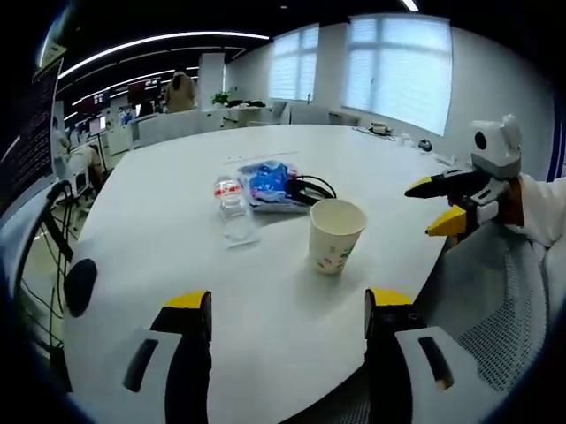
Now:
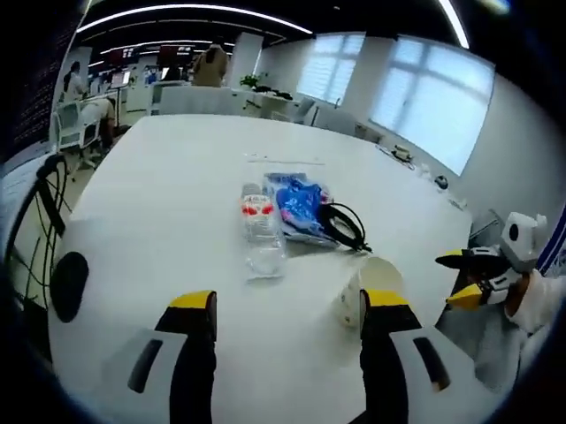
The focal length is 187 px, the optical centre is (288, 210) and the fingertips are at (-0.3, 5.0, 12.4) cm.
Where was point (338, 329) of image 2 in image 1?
[314, 275]
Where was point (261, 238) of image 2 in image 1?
[234, 215]
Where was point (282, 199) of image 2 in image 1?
[254, 184]
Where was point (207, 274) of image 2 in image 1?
[192, 255]
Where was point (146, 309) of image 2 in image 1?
[146, 290]
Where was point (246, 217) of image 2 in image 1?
[219, 201]
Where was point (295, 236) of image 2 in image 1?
[263, 206]
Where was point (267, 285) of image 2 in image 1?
[244, 249]
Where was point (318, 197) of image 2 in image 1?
[286, 175]
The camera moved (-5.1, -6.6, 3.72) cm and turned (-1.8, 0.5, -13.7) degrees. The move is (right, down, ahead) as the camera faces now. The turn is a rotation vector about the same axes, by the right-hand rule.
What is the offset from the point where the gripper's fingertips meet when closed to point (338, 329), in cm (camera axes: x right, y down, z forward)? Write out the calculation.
In image 1: (314, 275)
Lens distortion: too large to triangulate
Estimated depth ≈ 20.0 cm
Right of the camera ≈ 6.5 cm
Down from the camera ≈ 15.4 cm
From the fingertips = (right, down, depth) - fingertips = (6.5, 15.4, 20.0) - (-0.3, 5.0, 12.4) = (6.8, 10.4, 7.6) cm
Would the fingertips close on that exact spot? no
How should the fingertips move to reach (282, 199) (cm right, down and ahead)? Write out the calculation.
In image 1: (254, 184)
Lens distortion: small
Without the rotation = (254, 184) rotated by (1.8, -0.5, 13.7) degrees = (260, 170)
Disparity in y = 170 - 199 = -29 px
Pixels from centre = 170 - 210 = -40 px
Depth = (focal length × move down - pixels from centre × move ahead) / disparity = (187 × (-6.6) - (-40) × 3.72) / (-29) = (-1234.2 - (-148.8)) / (-29) = -1085.4 / (-29) = 37.4 cm
Right of the camera = (x - centre x) × depth / focal length = (282 - 288) × 37.4 / 187 = -1.2 cm
Down from the camera = (y - centre y) × depth / focal length = (199 - 210) × 37.4 / 187 = -2.2 cm
From the fingertips = (right, down, depth) - fingertips = (-1.2, -2.2, 37.4) - (-0.3, 5.0, 12.4) = (-0.9, -7.2, 25.0) cm
Would the fingertips close on that exact spot? no
